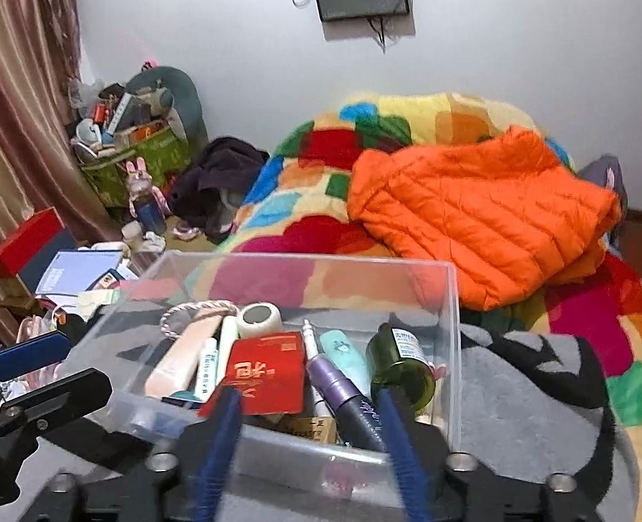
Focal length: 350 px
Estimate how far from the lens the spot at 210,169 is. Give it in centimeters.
97.9 cm
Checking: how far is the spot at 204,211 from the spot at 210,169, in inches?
5.5 in
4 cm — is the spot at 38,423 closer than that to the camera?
nope
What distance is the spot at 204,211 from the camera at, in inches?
41.1 in
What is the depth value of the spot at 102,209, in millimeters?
1732 mm
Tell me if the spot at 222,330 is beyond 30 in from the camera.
nope
